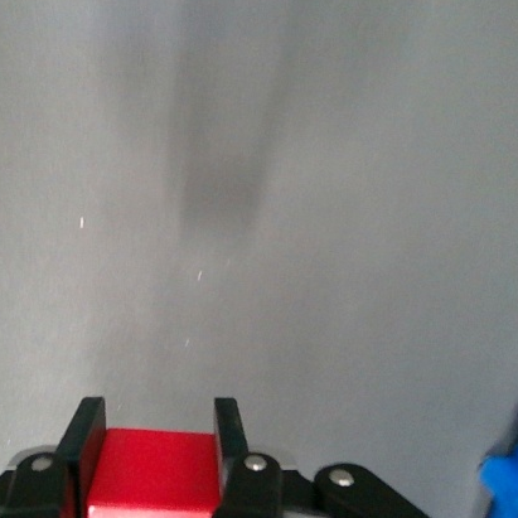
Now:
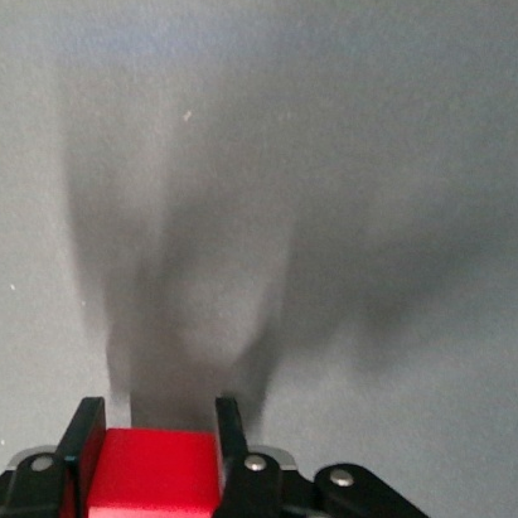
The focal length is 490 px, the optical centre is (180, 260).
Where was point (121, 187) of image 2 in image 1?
hidden
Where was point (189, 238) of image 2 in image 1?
hidden
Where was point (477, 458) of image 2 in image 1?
out of view
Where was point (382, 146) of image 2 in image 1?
[196, 418]
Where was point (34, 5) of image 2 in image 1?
[41, 367]
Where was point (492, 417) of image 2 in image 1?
hidden
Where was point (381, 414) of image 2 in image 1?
hidden
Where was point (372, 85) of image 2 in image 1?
[191, 397]
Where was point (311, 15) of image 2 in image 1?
[166, 375]
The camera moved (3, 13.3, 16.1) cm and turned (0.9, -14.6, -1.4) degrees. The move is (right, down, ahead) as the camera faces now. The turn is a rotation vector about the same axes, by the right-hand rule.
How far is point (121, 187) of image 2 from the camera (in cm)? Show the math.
Match in image 1: hidden, so can't triangulate
Estimated depth ≈ 14.2 cm
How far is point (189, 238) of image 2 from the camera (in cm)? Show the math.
Match in image 1: hidden, so can't triangulate
Estimated depth ≈ 14.4 cm
